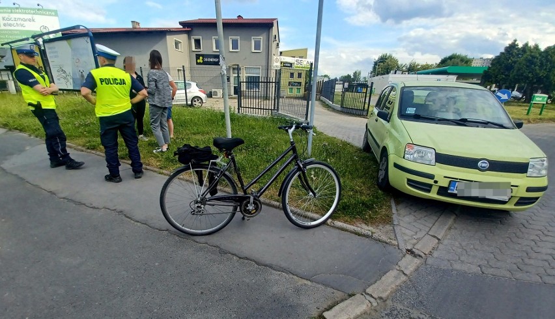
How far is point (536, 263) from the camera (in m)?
2.654
